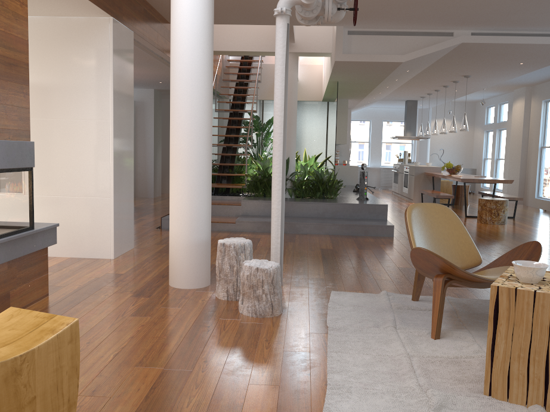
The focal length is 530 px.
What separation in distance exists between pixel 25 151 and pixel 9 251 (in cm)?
65

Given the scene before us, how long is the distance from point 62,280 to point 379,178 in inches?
535

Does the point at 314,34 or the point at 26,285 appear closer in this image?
the point at 26,285

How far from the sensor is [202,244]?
4.10 metres

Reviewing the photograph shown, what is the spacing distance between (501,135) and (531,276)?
12.9m

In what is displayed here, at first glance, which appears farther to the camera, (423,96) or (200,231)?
(423,96)

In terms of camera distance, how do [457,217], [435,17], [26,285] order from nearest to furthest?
[26,285] < [457,217] < [435,17]

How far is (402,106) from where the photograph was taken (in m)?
15.8

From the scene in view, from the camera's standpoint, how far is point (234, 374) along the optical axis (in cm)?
255

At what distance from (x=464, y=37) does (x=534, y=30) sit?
894 mm

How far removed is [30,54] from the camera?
4.98m

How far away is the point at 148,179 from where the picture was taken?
11566mm

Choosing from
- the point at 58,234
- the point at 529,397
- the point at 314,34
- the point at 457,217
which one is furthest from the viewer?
the point at 314,34

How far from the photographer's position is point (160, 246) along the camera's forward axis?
5848 millimetres

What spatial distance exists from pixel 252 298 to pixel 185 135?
1.36 m

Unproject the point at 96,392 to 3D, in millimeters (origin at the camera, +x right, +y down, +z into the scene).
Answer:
(-786, 818, 2335)

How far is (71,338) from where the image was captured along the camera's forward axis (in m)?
1.96

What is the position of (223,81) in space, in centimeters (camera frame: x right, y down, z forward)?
(-104, -255, 1083)

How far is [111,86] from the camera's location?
4.96 metres

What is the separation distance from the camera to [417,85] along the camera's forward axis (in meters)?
11.0

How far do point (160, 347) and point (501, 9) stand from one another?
17.1ft

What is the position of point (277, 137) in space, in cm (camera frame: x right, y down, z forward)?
(2, -53, 411)

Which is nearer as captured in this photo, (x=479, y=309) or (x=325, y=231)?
(x=479, y=309)
